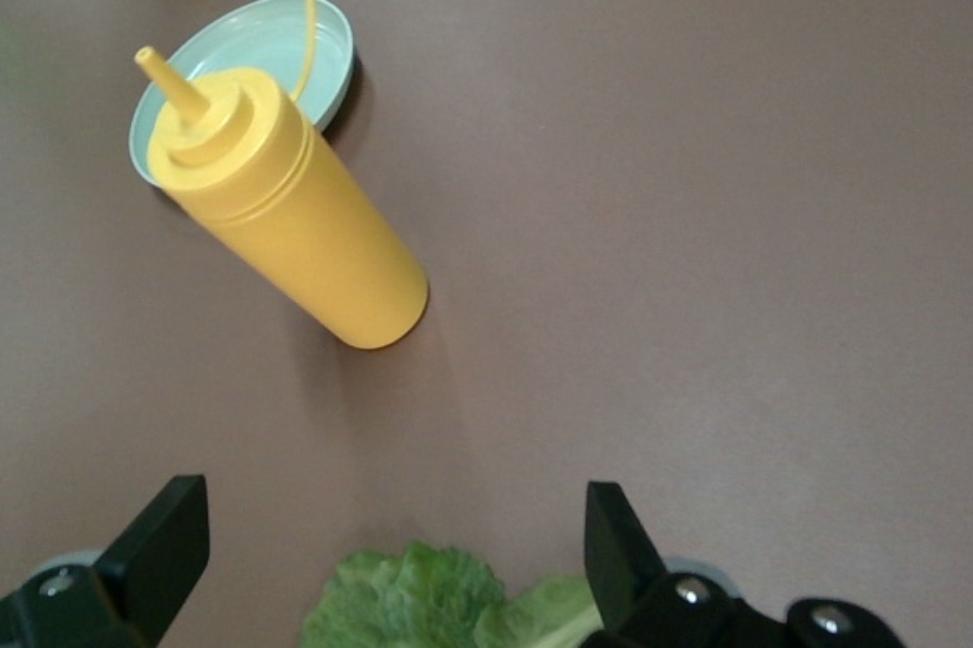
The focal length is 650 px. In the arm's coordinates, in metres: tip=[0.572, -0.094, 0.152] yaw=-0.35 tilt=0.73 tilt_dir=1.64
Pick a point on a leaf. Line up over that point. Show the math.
Leaf: pixel (441, 615)
Where the gripper would land: (534, 555)
Offset right in the picture ≈ -0.040 m
Offset up in the picture ≈ -0.023 m
Picture right, in the arm's axes = (cos(yaw), sin(yaw)) = (cos(-0.35), sin(-0.35)) = (0.939, -0.343)
Picture up, in the arm's axes = (-sin(yaw), cos(yaw)) = (0.343, 0.939)
Move = offset right × picture right + offset up × picture up = -0.040 × (0.939, -0.343) + (-0.023) × (0.343, 0.939) = (-0.045, -0.008) m
New position = tip + move = (0.572, -0.094) + (-0.045, -0.008) = (0.527, -0.102) m
Length of the move = √((-0.045)² + (-0.008)²) = 0.046 m
Lined up before moving (within 0.02 m)? 0.046 ≥ 0.02, so no
